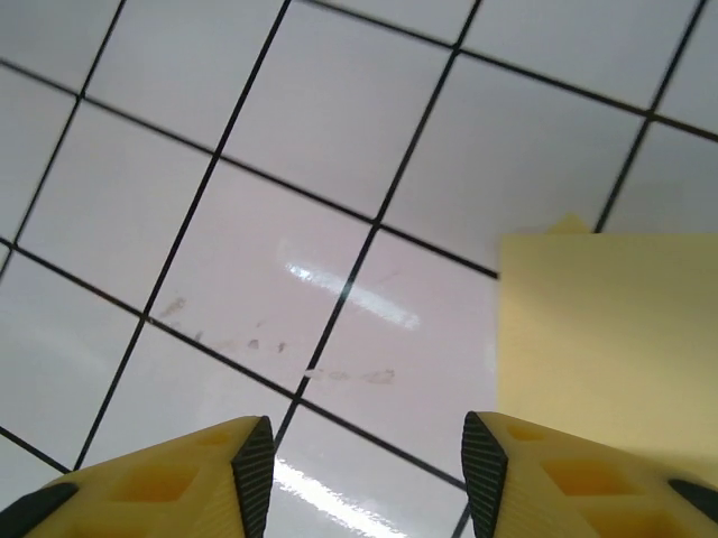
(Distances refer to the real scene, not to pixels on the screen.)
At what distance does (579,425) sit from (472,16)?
0.693 ft

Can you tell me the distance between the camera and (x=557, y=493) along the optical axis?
0.197 ft

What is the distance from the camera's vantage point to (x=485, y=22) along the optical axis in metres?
0.227

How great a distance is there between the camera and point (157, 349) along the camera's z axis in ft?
0.810

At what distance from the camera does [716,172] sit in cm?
20.4

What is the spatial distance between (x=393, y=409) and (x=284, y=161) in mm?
143

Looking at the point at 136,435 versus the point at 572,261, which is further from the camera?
the point at 136,435

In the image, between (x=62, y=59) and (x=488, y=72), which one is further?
(x=62, y=59)

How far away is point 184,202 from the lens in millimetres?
250

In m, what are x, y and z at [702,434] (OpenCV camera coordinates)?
(0.155, 0.072, 0.198)

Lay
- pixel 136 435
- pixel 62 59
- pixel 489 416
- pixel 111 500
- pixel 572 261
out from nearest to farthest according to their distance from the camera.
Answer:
pixel 111 500, pixel 489 416, pixel 572 261, pixel 136 435, pixel 62 59

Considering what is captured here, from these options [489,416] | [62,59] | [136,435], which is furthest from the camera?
[62,59]

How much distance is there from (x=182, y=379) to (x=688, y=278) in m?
0.259

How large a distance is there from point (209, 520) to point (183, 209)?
0.217 m

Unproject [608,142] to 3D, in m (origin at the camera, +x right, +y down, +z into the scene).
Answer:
(0.121, -0.063, 0.213)

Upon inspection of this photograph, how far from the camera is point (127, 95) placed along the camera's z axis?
261 millimetres

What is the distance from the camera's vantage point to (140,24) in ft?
0.860

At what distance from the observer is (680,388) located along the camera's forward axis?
0.659 feet

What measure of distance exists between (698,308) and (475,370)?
0.105 meters

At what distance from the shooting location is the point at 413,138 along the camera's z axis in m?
0.229

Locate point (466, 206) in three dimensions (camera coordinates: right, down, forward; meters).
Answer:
(0.054, -0.034, 0.223)

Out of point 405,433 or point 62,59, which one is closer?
point 405,433

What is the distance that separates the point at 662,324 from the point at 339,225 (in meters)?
0.162
